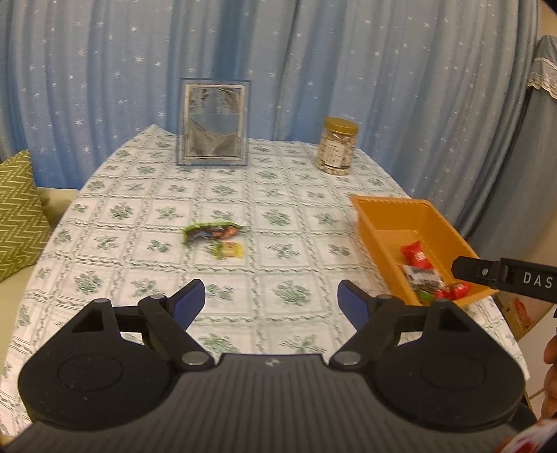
What is the Euclidean distance between the small yellow candy @ [230, 250] and the floral-clothed table @ [278, 194], in mm?

~208 millimetres

How far apart, point to point, are the orange tray @ [383, 223] and the red packet @ [416, 254], in mm?

~109 millimetres

whats closer to the camera the floral-clothed table @ [278, 194] or the spot at pixel [239, 338]

the spot at pixel [239, 338]

Could you estimate how far the green snack packet @ [208, 231] is from the camera, in mm?

~408 millimetres

